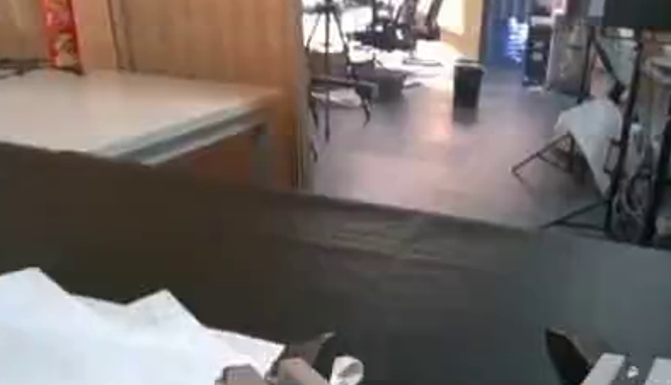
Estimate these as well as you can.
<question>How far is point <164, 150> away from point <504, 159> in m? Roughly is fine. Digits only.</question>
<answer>3.2</answer>
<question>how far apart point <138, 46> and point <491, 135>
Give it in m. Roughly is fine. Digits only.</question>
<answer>3.3</answer>
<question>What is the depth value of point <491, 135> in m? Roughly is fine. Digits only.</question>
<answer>4.4</answer>
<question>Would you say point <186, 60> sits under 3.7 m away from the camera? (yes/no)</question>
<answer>Yes</answer>
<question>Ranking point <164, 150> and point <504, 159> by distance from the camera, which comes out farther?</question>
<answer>point <504, 159></answer>
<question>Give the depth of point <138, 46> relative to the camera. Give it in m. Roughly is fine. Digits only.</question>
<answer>1.7</answer>
